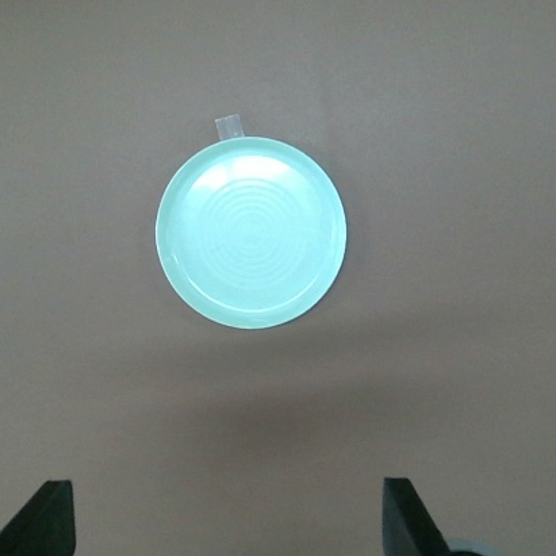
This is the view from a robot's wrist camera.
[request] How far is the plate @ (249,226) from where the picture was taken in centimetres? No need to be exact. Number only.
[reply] 52
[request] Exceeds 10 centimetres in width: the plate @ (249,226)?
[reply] Yes.
